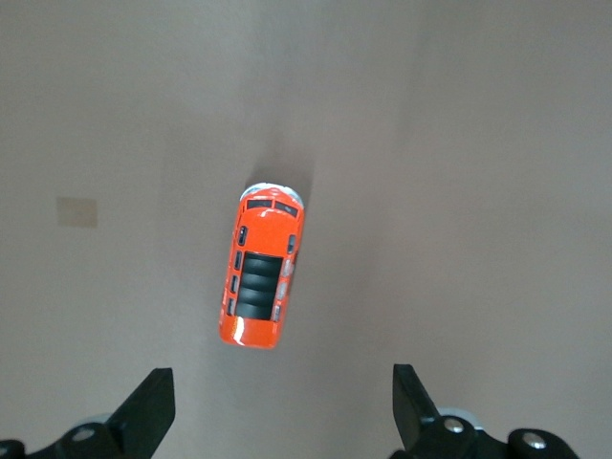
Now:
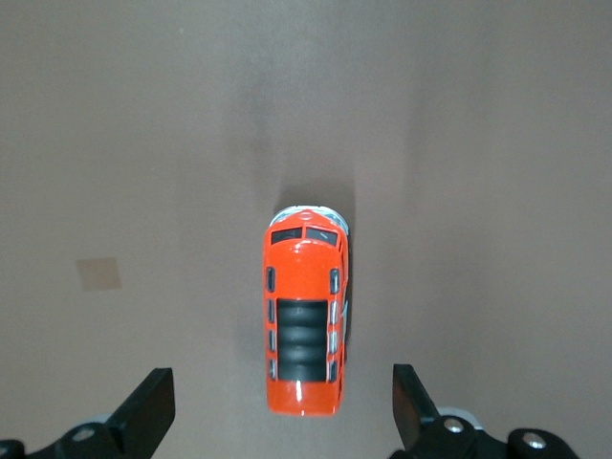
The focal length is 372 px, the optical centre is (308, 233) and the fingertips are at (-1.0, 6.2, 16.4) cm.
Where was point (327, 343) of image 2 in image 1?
[276, 291]
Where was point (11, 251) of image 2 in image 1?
out of view
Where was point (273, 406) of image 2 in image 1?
[225, 337]
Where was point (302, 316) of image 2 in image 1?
[261, 267]
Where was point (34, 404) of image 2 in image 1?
out of view
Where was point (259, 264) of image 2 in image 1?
[230, 223]
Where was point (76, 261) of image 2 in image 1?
[56, 198]
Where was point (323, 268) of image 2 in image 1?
[284, 233]
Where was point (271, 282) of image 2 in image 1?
[242, 238]
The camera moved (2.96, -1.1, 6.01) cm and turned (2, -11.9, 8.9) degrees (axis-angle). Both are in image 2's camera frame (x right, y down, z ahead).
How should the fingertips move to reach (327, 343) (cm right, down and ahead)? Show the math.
In image 1: (276, 291)
Lens distortion: small
Corrected for the turn = (276, 291) rotated by (-2, 11.9, -8.9) degrees = (364, 303)
Disparity in y = 303 - 343 = -40 px
Pixels from centre = 303 - 233 = 70 px
Depth = (focal length × move down - pixels from centre × move ahead) / disparity = (372 × (-1.1) - 70 × 6.01) / (-40) = (-409.2 - 420.7) / (-40) = -829.9 / (-40) = 20.7 cm
Right of the camera = (x - centre x) × depth / focal length = (327 - 308) × 20.7 / 372 = 1.1 cm
Down from the camera = (y - centre y) × depth / focal length = (343 - 233) × 20.7 / 372 = 6.1 cm
From the fingertips = (right, down, depth) - fingertips = (1.1, 6.1, 20.7) - (-1.0, 6.2, 16.4) = (2.1, -0.1, 4.3) cm
Between the fingers? no
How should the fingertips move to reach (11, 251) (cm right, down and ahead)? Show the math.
In image 1: out of view, so can't triangulate
Estimated depth ≈ 25.5 cm
Right of the camera ≈ -20.6 cm
Down from the camera ≈ 1.3 cm
From the fingertips = (right, down, depth) - fingertips = (-20.6, 1.3, 25.5) - (-1.0, 6.2, 16.4) = (-19.6, -4.9, 9.1) cm
Between the fingers? no
